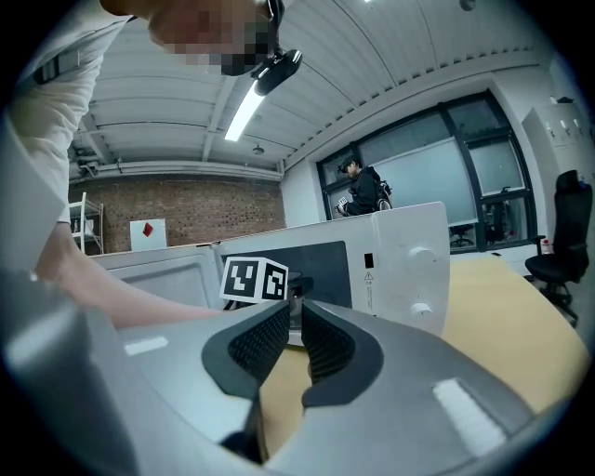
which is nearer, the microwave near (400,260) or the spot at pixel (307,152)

the microwave near (400,260)

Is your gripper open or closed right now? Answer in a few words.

Slightly open.

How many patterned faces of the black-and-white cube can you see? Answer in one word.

Two

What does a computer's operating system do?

It manages the computer's hardware and lets other programs run on it.

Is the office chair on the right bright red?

No, the office chair on the right is black.

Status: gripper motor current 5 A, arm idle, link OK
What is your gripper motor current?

My gripper motor current is 5 A.

